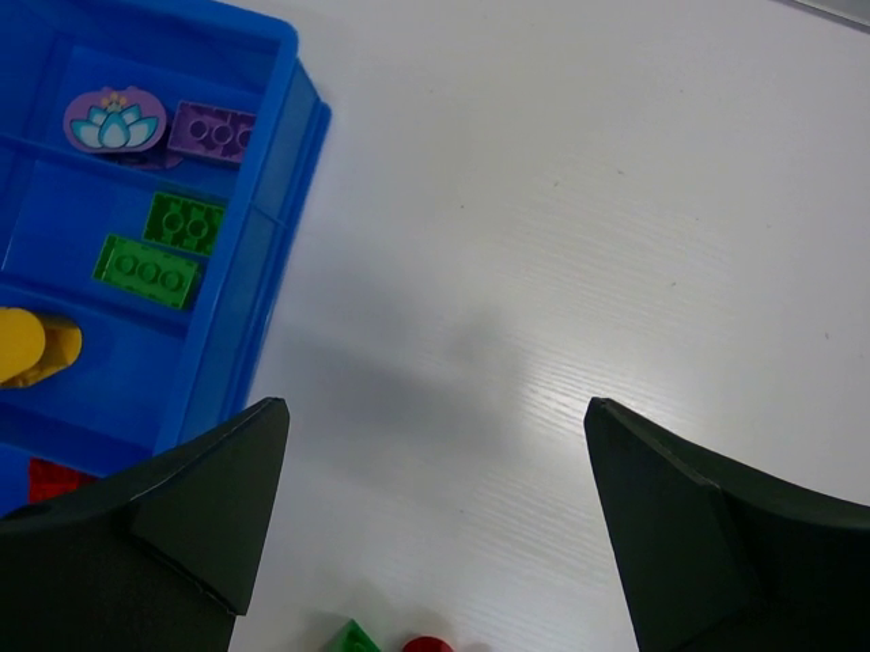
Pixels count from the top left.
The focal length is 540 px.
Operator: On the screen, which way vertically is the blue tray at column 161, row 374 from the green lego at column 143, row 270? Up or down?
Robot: down
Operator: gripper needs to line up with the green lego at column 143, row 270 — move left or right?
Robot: left
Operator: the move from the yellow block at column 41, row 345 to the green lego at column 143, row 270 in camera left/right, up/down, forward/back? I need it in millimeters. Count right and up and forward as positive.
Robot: 48, 47, 24
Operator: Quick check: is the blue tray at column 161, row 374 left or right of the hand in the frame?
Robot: left
